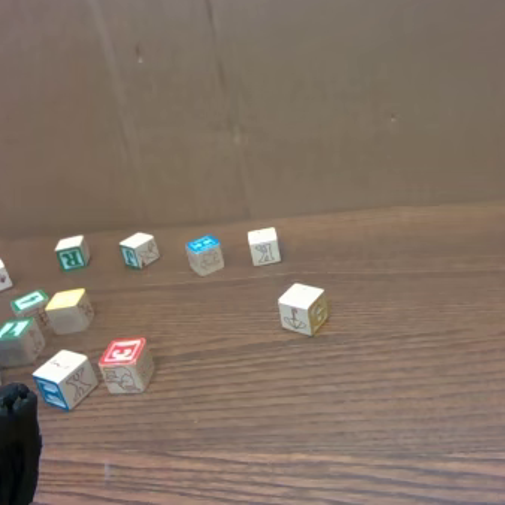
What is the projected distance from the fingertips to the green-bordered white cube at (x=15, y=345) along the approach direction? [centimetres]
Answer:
Looks like 26.7 centimeters.
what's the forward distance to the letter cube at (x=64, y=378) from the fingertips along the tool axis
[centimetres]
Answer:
About 20.9 centimeters.
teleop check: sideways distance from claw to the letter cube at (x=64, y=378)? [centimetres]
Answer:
Just about 17.0 centimeters left.
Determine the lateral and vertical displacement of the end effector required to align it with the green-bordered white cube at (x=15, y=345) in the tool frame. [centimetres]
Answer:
Go 24.2 centimeters left and 19.1 centimeters down.
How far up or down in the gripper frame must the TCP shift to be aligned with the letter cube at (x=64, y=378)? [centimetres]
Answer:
Move 17.6 centimeters down.
